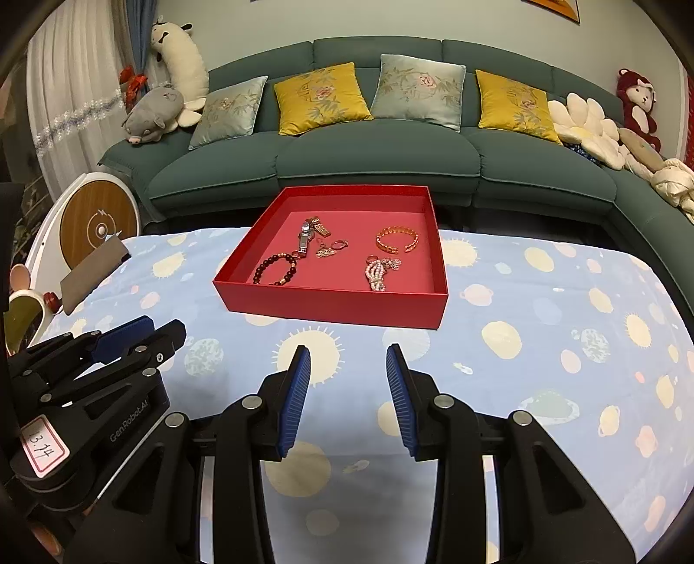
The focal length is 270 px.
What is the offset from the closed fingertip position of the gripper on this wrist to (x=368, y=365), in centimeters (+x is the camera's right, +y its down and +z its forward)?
(1.8, 4.0, 10.4)

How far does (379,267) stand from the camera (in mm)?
311

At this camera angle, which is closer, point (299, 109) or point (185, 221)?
point (299, 109)

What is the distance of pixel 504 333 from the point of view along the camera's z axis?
23.9 centimetres

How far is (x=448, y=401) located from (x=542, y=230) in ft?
4.344

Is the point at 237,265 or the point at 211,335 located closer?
the point at 211,335

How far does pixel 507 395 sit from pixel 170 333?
0.872 feet

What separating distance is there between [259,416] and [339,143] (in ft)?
3.027

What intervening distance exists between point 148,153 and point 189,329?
123.5 cm

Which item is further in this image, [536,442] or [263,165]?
[263,165]

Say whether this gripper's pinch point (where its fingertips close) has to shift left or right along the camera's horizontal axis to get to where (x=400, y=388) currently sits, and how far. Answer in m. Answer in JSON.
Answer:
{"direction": "right", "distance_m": 0.019}

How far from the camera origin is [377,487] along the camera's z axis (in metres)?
0.153

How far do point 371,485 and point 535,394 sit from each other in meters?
0.165

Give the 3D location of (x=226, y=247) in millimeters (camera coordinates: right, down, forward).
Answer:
(-194, -54, 395)

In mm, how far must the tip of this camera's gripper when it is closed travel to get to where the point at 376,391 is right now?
106

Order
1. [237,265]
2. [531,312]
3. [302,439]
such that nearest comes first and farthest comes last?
[302,439] → [531,312] → [237,265]

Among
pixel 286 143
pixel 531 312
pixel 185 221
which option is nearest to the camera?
pixel 531 312

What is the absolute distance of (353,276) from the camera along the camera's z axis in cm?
32.3

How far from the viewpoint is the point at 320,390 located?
220 mm

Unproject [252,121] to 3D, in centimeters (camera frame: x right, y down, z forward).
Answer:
(-46.3, -77.8, 107.1)

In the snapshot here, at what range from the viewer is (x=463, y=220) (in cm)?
98.5

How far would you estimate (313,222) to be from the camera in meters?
0.401

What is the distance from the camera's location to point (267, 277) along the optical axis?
0.332 meters

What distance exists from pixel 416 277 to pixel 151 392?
287 millimetres

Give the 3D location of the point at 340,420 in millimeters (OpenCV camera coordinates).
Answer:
(-6, 114, 198)

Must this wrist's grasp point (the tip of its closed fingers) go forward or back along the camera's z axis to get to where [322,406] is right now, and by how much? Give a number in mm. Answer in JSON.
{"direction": "forward", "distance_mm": 79}

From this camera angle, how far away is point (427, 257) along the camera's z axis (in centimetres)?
33.5
